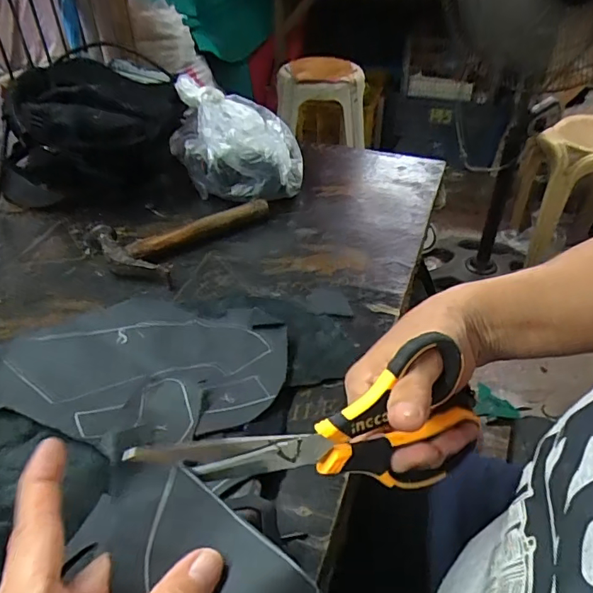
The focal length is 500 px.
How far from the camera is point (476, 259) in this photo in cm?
160.9

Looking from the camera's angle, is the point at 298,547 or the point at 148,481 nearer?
the point at 148,481

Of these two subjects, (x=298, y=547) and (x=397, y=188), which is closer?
(x=298, y=547)

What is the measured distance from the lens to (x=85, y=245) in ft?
1.82

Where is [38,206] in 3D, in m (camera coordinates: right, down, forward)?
(-0.320, -0.111, 0.620)

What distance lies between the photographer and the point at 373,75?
221.0 cm

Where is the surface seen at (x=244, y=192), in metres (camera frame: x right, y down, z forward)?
(-0.062, -0.125, 0.602)

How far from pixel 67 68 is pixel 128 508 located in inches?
23.63

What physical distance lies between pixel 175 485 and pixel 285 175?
1.367 feet

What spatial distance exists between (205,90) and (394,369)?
0.47 m

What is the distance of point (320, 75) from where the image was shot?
1625mm

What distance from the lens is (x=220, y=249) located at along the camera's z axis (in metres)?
0.54

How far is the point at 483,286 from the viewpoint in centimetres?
33.8

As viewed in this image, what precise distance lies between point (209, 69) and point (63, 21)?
0.63 m

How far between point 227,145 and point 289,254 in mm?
151

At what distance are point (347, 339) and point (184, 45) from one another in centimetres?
197.4

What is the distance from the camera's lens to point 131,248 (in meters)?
0.51

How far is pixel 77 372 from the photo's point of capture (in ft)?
1.23

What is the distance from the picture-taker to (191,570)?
204 millimetres

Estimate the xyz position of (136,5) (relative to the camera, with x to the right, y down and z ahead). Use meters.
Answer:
(-0.644, -1.172, 2.018)

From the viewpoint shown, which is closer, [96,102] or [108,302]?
[108,302]

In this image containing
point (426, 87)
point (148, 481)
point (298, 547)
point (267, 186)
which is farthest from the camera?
point (426, 87)

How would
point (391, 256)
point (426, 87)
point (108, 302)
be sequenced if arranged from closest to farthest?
1. point (108, 302)
2. point (391, 256)
3. point (426, 87)
